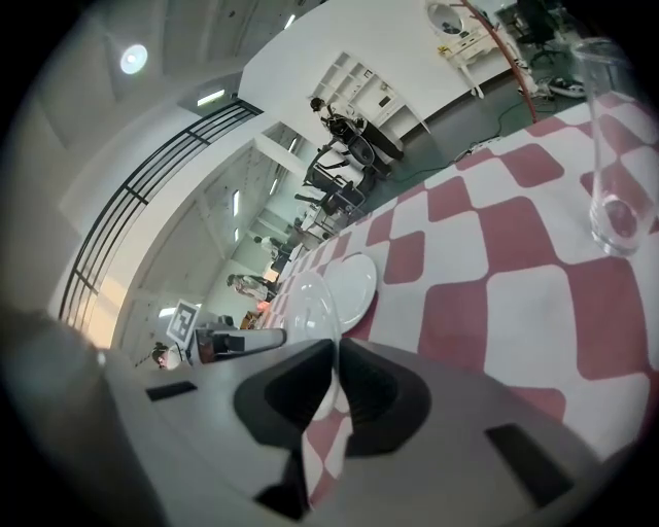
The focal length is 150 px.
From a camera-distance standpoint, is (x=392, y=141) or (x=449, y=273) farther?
(x=392, y=141)

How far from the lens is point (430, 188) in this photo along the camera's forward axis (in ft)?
0.757

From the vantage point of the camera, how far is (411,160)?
188.6 centimetres

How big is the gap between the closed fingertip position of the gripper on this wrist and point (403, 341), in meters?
0.097

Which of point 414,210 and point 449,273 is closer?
point 449,273

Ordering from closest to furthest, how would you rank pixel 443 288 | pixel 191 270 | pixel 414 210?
pixel 443 288
pixel 414 210
pixel 191 270

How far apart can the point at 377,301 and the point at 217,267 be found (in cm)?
613.2

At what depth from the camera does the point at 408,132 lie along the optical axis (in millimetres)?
2271

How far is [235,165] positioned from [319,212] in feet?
7.706

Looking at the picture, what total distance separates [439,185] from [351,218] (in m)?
2.462

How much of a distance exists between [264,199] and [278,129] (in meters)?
2.667

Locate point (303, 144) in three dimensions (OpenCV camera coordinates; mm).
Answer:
(-1197, -4281, 4754)

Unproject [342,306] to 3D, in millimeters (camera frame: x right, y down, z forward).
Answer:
(10, 75, 264)

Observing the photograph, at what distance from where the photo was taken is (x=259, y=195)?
5129mm

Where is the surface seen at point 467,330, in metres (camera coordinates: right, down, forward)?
(0.114, 0.059, 0.104)

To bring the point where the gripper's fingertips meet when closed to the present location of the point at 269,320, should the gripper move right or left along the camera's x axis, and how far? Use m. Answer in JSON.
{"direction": "left", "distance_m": 0.301}

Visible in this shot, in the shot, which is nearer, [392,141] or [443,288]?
[443,288]

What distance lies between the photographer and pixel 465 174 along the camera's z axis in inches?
6.90

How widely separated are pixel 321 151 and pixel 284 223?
377.4 cm

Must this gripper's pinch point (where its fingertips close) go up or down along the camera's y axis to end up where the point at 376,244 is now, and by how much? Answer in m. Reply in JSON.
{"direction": "up", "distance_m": 0.088}

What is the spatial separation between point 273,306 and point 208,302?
553.8 cm

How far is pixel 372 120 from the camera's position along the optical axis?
7.052 feet

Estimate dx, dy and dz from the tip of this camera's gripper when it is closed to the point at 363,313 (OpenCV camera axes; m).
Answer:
(0.046, 0.017, 0.104)

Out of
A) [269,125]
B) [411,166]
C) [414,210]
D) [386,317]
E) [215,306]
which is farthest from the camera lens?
[215,306]

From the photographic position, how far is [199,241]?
10.433ft

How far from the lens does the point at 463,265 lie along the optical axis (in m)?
0.136

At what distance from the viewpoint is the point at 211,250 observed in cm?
421.1
